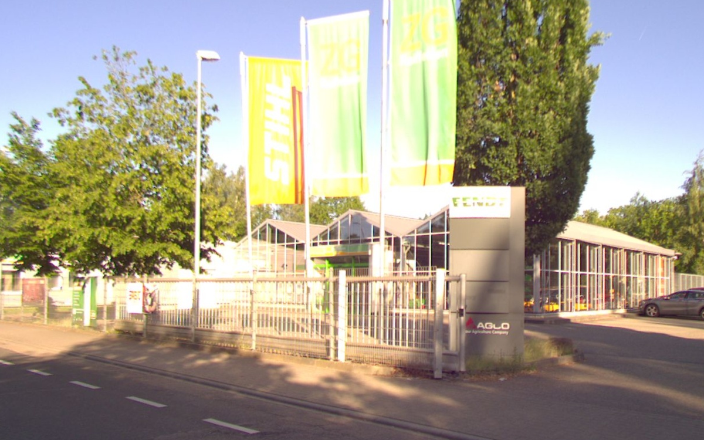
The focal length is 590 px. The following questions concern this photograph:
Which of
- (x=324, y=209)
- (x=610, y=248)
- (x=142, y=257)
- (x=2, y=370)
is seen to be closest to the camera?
(x=2, y=370)

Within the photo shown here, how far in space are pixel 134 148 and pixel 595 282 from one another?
72.0 ft

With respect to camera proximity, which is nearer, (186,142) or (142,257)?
(186,142)

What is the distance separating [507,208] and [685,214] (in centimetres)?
4822

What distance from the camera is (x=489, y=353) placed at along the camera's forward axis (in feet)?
34.3

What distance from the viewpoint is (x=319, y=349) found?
42.0 feet

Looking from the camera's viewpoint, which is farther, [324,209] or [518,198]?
[324,209]

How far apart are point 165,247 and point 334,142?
670 centimetres

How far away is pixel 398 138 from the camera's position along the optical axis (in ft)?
36.0

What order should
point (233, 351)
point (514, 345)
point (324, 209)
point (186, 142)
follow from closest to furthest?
point (514, 345)
point (233, 351)
point (186, 142)
point (324, 209)

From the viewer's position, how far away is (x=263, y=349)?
11705 mm

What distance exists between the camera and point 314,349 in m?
13.1

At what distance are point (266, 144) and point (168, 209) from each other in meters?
4.01

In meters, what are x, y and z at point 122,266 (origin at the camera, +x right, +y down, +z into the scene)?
(-7.49, 1.52, 19.94)

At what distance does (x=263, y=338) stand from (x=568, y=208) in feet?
23.1

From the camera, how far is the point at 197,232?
17689mm

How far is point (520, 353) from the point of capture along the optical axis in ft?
36.1

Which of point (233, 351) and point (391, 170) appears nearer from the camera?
point (391, 170)

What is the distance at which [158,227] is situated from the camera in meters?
16.9

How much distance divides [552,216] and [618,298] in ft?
67.6

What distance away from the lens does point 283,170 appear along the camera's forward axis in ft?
46.7

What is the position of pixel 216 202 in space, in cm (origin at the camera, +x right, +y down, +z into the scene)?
(-410, -49, 1847)

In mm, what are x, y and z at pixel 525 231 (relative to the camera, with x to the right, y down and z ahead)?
(3453, 214, 11382)
